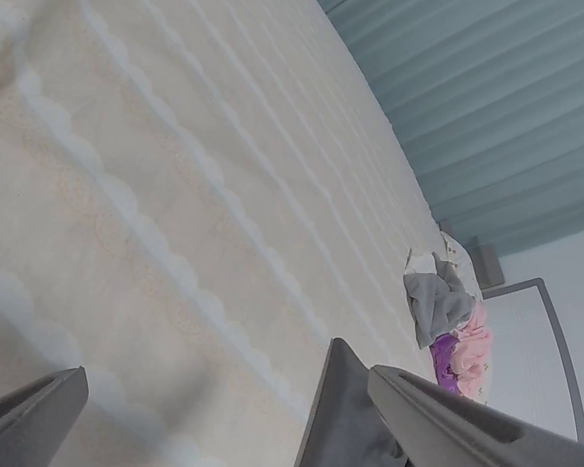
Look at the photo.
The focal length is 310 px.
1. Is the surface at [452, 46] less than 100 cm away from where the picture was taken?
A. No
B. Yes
A
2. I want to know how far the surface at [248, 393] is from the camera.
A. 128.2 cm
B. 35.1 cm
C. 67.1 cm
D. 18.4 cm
D
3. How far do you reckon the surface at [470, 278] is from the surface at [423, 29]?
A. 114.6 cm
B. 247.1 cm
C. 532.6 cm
A
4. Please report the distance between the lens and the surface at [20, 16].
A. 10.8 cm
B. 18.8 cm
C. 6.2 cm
A
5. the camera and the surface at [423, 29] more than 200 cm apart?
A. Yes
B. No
B
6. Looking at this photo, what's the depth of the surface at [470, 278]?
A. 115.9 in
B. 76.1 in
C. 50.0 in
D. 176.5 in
C
